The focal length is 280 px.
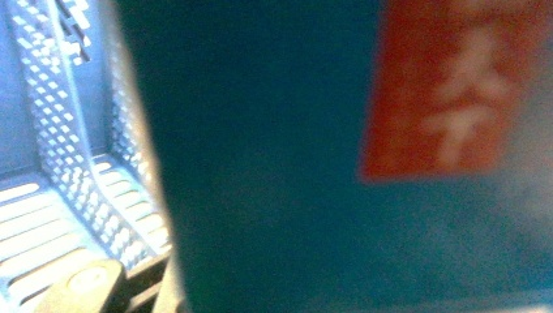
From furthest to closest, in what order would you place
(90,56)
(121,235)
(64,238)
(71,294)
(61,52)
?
(90,56)
(64,238)
(121,235)
(61,52)
(71,294)

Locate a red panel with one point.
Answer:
(458, 91)

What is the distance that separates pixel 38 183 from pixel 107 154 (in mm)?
90

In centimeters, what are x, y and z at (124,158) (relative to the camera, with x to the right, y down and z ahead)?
(-20.8, 0.2, 38.4)

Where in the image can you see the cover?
(274, 171)

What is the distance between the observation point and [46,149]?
304mm

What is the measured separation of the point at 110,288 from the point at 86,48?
13.70 inches

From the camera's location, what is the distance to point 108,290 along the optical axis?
61mm

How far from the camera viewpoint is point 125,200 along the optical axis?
0.35 m

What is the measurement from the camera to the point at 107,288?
0.201 ft

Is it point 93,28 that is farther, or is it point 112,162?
point 112,162

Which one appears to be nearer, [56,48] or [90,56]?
[56,48]

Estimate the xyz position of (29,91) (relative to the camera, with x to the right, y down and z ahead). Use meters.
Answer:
(-0.247, -0.065, 0.280)

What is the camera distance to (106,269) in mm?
67

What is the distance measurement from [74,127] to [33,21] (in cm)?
8.7

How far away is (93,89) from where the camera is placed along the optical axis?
13.70 inches

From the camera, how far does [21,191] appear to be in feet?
1.04

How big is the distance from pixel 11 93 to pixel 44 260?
0.553 ft

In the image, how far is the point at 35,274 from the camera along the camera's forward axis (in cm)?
25.4
